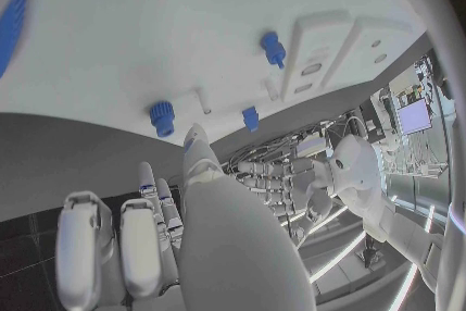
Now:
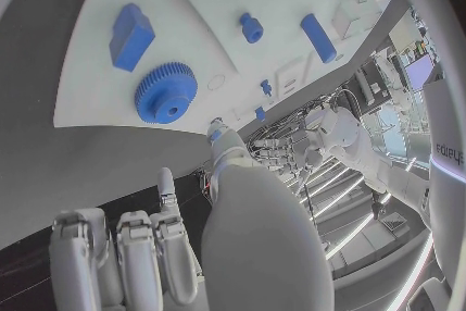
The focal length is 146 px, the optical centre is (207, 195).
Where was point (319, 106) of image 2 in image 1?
[318, 132]
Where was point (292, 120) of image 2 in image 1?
[286, 143]
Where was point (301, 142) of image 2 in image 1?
[303, 175]
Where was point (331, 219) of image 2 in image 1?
[307, 247]
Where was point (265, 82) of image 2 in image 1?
[273, 39]
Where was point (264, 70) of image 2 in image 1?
out of view
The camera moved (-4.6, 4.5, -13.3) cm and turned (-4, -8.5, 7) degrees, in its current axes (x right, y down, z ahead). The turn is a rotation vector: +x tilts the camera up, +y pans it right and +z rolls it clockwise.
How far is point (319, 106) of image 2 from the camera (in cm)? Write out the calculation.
Same point in image 1: (318, 132)
Lens distortion: too large to triangulate
Depth ≈ 51.3 cm
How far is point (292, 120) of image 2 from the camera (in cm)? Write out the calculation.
Same point in image 1: (286, 143)
Lens distortion: too large to triangulate
Depth ≈ 56.3 cm
